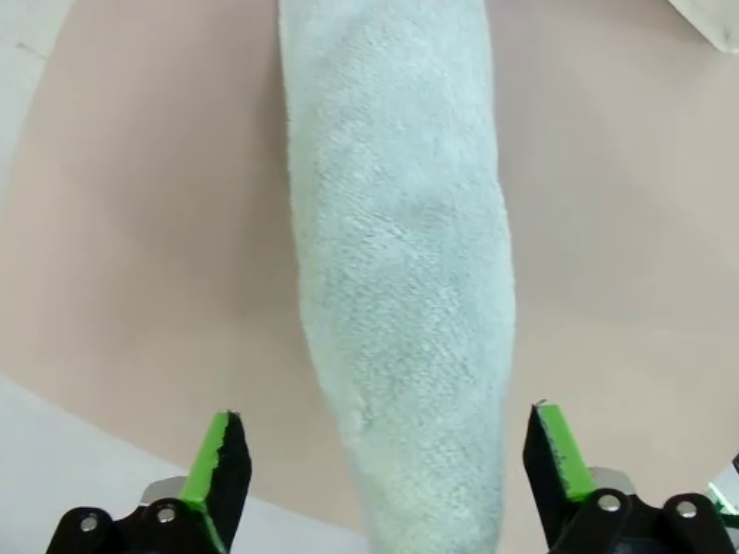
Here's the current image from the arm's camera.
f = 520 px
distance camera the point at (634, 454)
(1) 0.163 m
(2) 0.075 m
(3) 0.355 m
3

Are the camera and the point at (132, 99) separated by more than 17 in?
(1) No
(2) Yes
1

